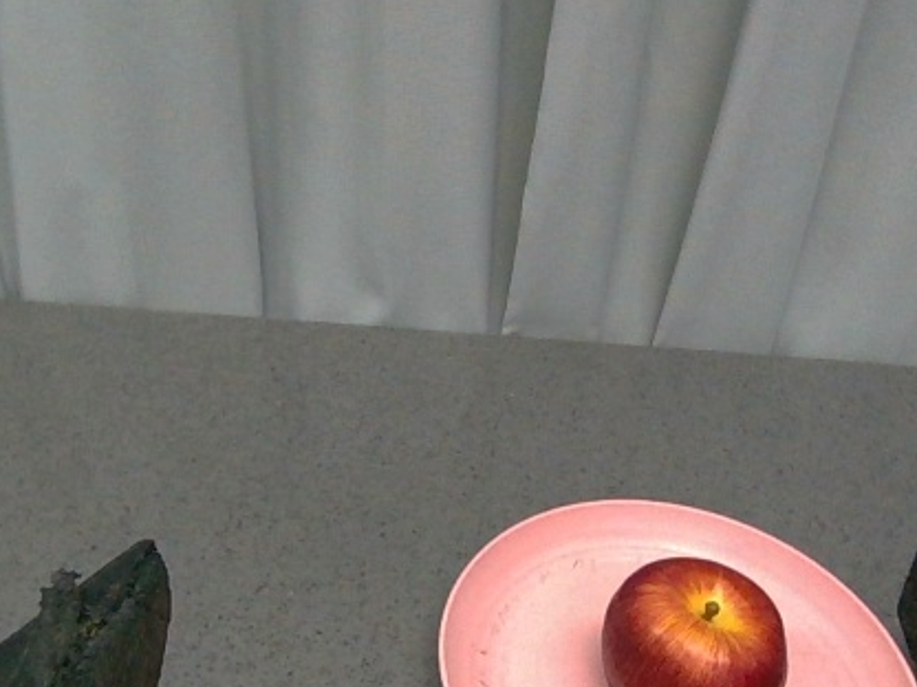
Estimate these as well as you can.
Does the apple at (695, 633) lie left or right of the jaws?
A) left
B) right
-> B
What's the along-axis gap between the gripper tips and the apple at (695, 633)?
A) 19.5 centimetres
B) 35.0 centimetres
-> A
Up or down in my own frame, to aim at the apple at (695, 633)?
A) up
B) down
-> B
